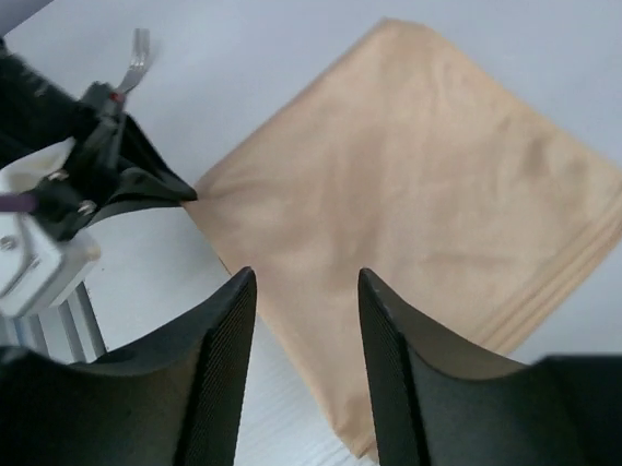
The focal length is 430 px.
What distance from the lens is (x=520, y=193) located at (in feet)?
0.979

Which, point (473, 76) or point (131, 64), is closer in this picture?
point (473, 76)

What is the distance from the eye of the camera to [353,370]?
0.921ft

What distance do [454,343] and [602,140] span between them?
0.960ft

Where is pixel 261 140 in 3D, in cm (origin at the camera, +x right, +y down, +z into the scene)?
(-4.4, -8.3, 38.3)

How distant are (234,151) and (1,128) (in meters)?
0.198

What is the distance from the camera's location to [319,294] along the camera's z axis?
1.012 feet

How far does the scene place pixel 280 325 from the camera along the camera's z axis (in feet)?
1.008

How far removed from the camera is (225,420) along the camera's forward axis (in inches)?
3.67

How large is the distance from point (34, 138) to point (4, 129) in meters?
0.013

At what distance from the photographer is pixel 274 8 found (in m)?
0.455

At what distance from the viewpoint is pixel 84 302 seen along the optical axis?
36.1cm

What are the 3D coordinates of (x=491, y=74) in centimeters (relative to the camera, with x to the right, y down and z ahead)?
(14.8, -13.0, 34.7)

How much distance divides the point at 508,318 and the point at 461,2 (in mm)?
293

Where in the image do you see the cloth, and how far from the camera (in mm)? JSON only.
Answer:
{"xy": [420, 186], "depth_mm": 321}

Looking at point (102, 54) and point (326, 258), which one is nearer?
point (326, 258)

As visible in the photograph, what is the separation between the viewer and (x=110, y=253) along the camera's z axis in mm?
376

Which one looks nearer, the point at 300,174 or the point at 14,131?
the point at 14,131
